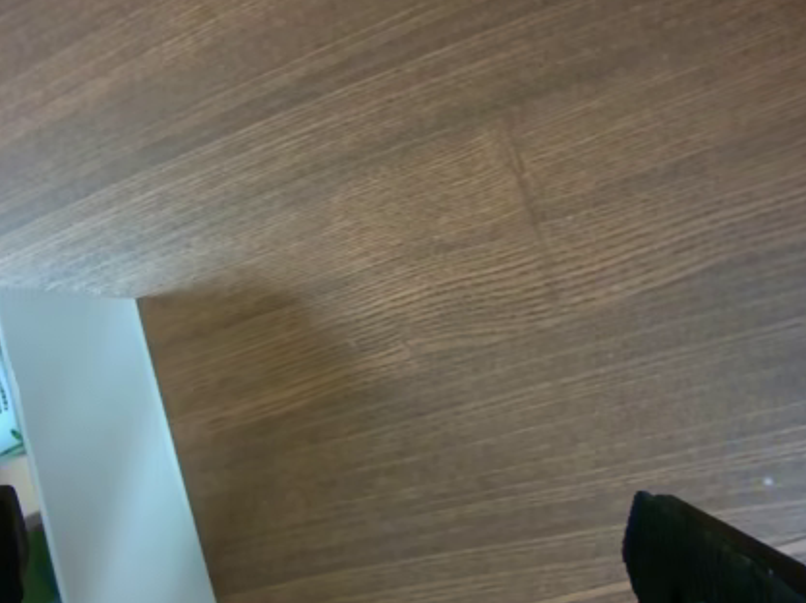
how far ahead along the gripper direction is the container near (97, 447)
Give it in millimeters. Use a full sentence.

The forward offset of the container near (97, 447) from the gripper's fingertips along the approach axis is 156 mm.

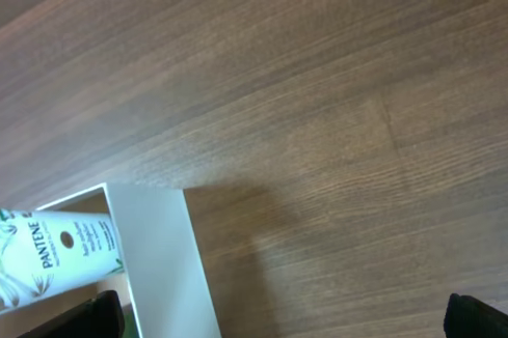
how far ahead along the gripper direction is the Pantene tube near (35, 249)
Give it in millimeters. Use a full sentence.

The forward offset of the Pantene tube near (35, 249) from the gripper's fingertips along the approach axis is 98 mm.

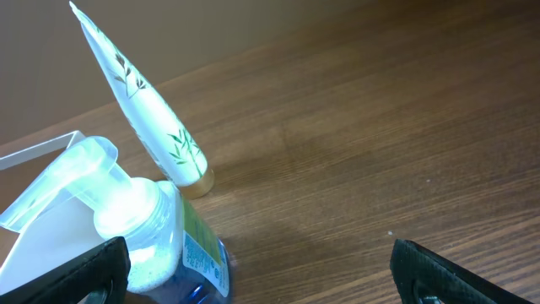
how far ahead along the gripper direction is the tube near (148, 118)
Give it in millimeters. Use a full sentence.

The forward offset of the tube near (148, 118) from the gripper's fingertips along the approach axis is 162 mm.

